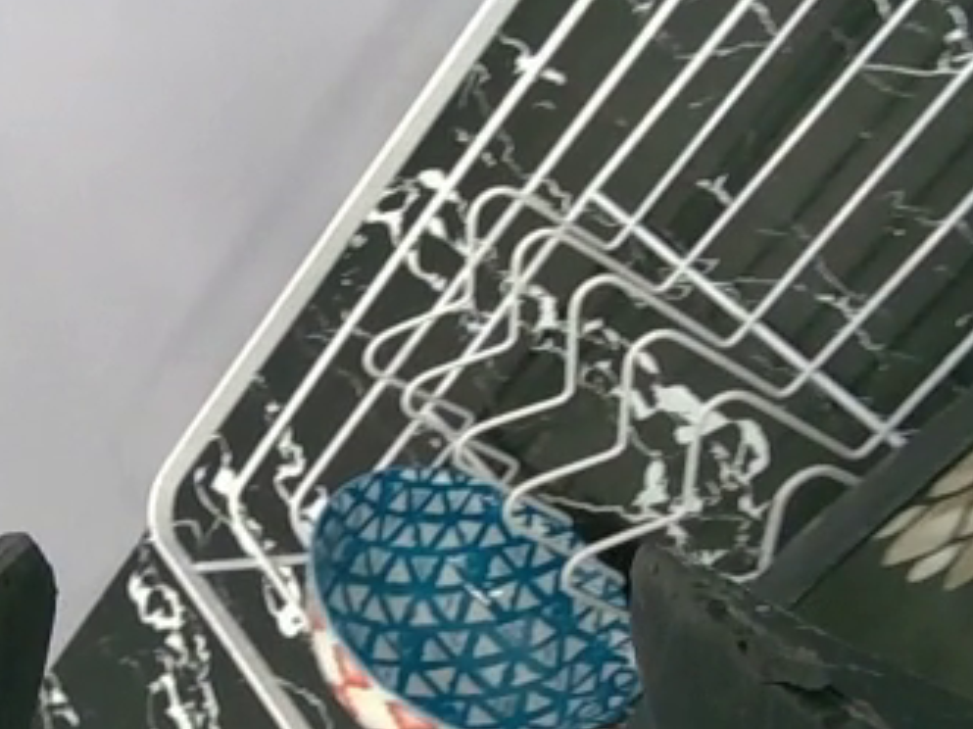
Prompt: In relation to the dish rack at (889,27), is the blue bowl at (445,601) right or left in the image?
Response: left

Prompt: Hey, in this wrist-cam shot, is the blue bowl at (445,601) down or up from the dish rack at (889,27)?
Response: down

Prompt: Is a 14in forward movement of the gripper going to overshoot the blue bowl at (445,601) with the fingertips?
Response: Yes

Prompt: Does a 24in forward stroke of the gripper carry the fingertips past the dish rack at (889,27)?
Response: Yes

